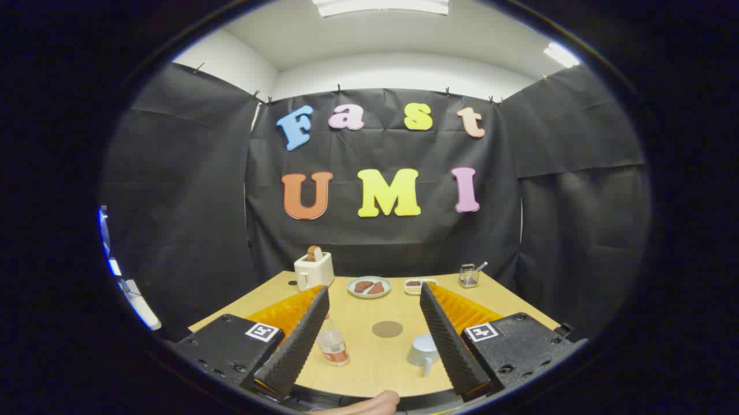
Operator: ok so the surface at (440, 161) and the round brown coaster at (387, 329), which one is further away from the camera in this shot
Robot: The surface at (440, 161)
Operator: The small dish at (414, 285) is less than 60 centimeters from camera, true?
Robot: No
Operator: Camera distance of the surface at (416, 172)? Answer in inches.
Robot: Approx. 40.3 inches
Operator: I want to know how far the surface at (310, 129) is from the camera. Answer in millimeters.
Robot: Approx. 1036 millimeters
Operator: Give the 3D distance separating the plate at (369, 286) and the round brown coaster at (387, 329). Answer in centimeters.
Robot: Approx. 32.5 centimeters
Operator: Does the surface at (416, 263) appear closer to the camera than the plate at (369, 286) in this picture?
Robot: No
